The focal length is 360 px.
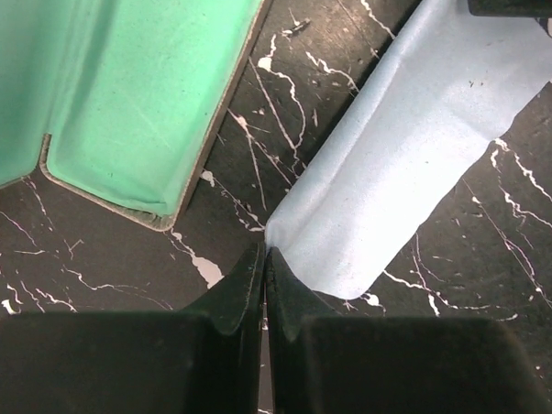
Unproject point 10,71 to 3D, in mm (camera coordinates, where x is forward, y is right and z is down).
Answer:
(129, -99, -50)

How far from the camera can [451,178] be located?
0.515 feet

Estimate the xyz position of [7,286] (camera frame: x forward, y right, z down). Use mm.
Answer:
(197, -152, 45)

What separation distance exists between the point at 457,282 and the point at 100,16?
202 millimetres

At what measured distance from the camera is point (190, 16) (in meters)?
0.148

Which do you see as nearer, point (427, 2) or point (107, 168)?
point (427, 2)

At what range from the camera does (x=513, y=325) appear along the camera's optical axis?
18.6 cm

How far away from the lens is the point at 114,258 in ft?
0.616

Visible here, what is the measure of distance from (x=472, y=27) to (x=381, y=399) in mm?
139

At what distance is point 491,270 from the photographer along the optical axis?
0.178m

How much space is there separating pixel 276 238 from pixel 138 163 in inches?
3.04

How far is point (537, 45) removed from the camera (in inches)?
5.19

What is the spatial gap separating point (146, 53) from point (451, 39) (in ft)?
0.400

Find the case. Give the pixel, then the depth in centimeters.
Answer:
[145, 94], 16.0 centimeters

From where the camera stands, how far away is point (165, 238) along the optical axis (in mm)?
182

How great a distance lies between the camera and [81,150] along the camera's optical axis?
0.169 meters

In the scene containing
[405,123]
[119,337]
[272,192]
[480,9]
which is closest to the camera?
[119,337]

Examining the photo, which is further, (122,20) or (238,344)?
(122,20)
